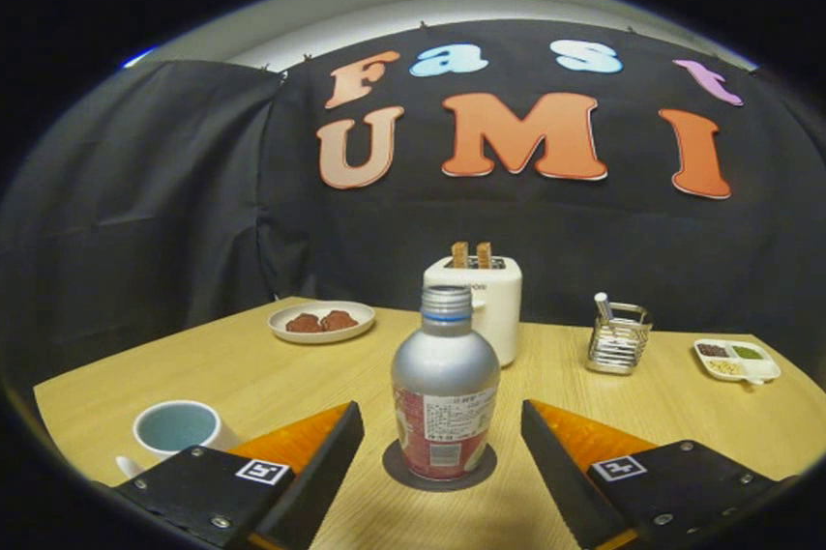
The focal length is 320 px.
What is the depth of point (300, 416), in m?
0.316
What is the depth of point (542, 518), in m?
0.178
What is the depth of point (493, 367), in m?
0.194
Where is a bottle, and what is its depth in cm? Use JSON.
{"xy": [446, 388], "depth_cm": 18.0}
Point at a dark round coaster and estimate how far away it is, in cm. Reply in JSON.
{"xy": [397, 471], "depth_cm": 24.1}
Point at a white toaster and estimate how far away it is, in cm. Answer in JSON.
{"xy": [486, 301], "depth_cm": 40.2}
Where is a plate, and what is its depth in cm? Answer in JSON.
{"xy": [320, 321], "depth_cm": 58.6}
